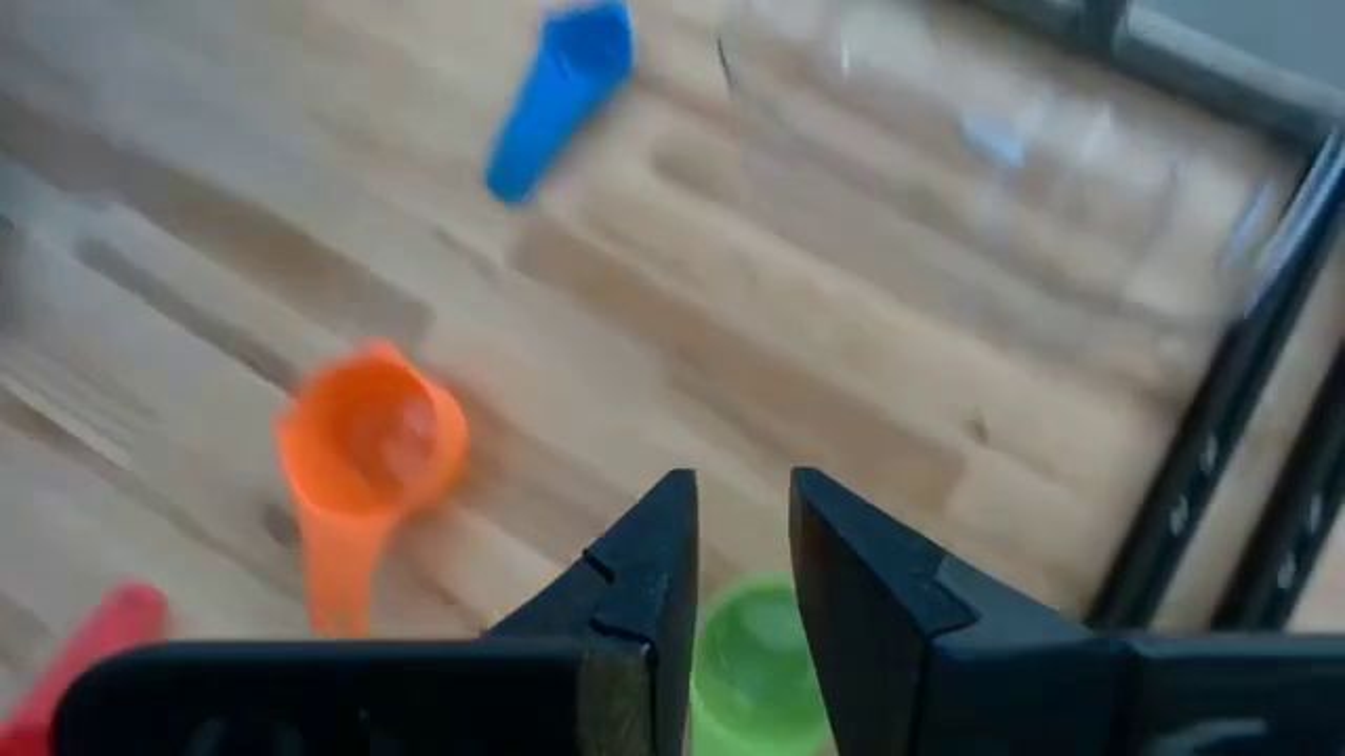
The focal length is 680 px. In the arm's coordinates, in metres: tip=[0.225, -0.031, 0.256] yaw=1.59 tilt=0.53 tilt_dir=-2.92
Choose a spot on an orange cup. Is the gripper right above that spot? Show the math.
Orange cup: at (370, 429)
Where the gripper would land: (761, 490)
Gap right in the image ≈ -0.211 m
Gap up in the image ≈ 0.031 m
Image right, in the arm's axes = (cos(yaw), sin(yaw)) = (cos(1.59), sin(1.59)) = (-0.019, 1.000)
Image up, in the arm's axes = (-sin(yaw), cos(yaw)) = (-1.000, -0.019)
Move = gap right × image right + gap up × image up = -0.211 × (-0.019, 1.000) + 0.031 × (-1.000, -0.019) = (-0.027, -0.212) m
Goal = tip + move = (0.225, -0.031) + (-0.027, -0.212) = (0.198, -0.243) m
Length of the move = √((-0.027)² + (-0.212)²) = 0.214 m
Lined up (within 0.02 m)? 0.214 ≥ 0.02, so no
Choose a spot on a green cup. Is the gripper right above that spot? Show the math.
Green cup: at (759, 715)
Where the gripper would land: (761, 490)
Gap right in the image ≈ -0.002 m
Gap up in the image ≈ -0.115 m
Image right, in the arm's axes = (cos(yaw), sin(yaw)) = (cos(1.59), sin(1.59)) = (-0.019, 1.000)
Image up, in the arm's axes = (-sin(yaw), cos(yaw)) = (-1.000, -0.019)
Move = gap right × image right + gap up × image up = -0.002 × (-0.019, 1.000) + (-0.115) × (-1.000, -0.019) = (0.115, 0.000) m
Goal = tip + move = (0.225, -0.031) + (0.115, 0.000) = (0.340, -0.031) m
Length of the move = √(0.115² + 0.000²) = 0.115 m
Lined up (within 0.02 m)? 0.115 ≥ 0.02, so no
